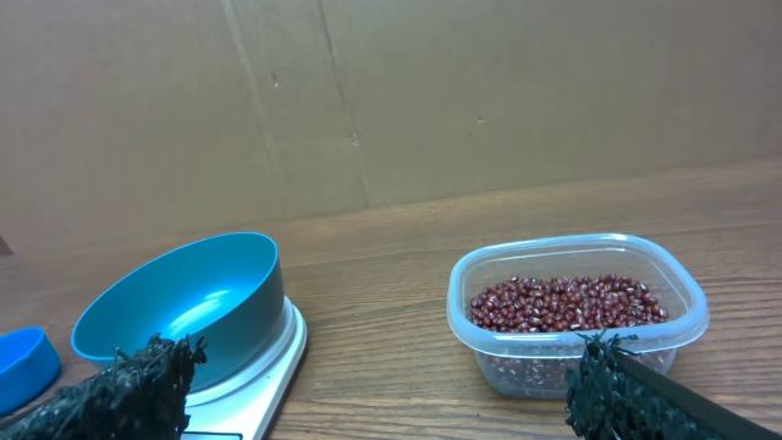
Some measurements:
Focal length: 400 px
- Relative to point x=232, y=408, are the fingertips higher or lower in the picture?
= higher
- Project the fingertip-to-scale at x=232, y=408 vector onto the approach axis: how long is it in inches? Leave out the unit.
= 5.6
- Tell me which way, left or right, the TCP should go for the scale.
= left
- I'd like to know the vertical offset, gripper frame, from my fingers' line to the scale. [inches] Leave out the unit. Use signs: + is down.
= 7.5
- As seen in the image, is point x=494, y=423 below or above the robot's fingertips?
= below
